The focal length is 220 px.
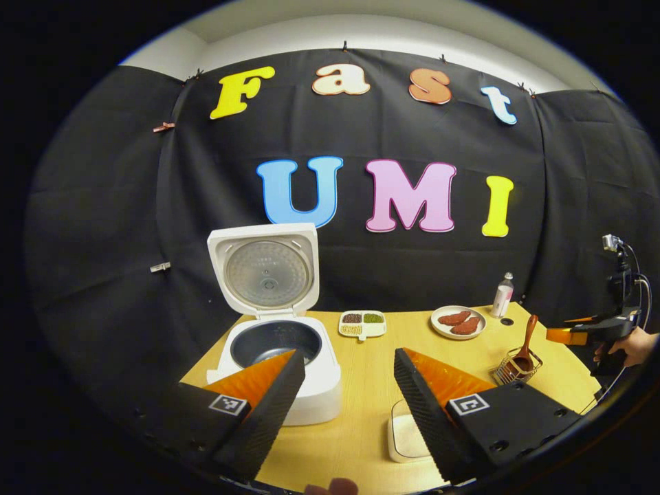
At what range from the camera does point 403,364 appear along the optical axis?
0.384 ft

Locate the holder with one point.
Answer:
[515,368]

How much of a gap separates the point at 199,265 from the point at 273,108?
2.664ft

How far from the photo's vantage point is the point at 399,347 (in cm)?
56.8

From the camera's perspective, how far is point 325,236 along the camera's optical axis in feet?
2.666

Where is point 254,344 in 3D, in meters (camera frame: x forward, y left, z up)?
(0.465, 0.187, -0.264)

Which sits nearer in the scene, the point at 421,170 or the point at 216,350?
the point at 216,350

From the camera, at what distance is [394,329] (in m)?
0.668

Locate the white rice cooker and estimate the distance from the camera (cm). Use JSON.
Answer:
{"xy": [279, 344], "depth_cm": 50.7}

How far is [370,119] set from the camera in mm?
688

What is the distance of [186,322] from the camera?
2.846 feet

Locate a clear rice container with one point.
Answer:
[407, 433]

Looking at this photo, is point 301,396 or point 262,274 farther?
point 262,274

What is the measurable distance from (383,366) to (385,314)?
301 mm

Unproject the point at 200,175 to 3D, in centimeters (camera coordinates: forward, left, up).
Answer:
(77.0, 55.4, 34.6)

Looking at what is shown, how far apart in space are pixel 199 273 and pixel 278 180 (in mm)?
583

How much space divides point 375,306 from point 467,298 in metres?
0.428

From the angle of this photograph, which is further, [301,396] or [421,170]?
[421,170]

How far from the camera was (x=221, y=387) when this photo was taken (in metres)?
0.084

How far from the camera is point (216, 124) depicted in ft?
2.341
